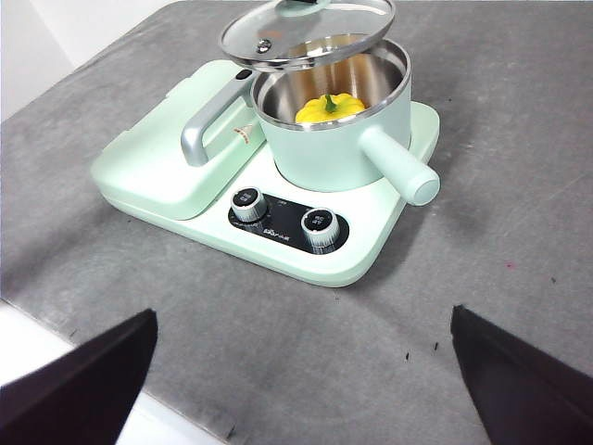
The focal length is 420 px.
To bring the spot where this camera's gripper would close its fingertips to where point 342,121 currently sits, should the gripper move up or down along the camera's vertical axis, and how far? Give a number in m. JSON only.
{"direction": "up", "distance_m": 0.115}

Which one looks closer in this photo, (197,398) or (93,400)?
(93,400)

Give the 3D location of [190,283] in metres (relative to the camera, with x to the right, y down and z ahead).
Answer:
(-0.124, 0.068, 0.458)

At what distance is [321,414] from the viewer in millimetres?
339

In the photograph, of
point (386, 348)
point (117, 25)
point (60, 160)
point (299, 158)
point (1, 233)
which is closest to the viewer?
point (386, 348)

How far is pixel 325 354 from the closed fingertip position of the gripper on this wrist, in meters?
0.264

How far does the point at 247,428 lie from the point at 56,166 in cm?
54.8

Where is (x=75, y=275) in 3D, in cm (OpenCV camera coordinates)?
(-27.5, 6.6, 50.5)

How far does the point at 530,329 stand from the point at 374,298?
0.429 feet

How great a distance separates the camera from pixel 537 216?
0.417m

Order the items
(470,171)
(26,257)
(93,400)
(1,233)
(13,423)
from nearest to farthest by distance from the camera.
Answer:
(13,423)
(93,400)
(470,171)
(26,257)
(1,233)

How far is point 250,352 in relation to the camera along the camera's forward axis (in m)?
0.389

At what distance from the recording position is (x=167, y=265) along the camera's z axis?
1.588 ft

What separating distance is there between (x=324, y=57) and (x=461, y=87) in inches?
12.12

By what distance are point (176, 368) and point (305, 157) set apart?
0.234m

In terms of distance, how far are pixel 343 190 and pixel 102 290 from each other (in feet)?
0.978

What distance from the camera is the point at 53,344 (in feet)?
1.465

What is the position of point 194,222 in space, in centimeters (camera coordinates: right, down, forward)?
(-11.6, 0.1, 44.0)

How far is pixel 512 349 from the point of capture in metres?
0.093

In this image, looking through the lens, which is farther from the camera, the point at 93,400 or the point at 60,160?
the point at 60,160

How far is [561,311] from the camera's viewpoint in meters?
0.352

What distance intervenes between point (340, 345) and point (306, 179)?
0.164 meters

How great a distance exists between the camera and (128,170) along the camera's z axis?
471 millimetres

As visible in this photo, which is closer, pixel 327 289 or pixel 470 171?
pixel 327 289

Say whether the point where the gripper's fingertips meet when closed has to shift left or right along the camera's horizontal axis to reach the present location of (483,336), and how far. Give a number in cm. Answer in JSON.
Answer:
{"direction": "right", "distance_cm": 4.2}

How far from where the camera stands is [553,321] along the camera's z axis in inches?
13.68

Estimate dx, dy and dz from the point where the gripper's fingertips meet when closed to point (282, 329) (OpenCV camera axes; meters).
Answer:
(-0.022, 0.073, 0.274)
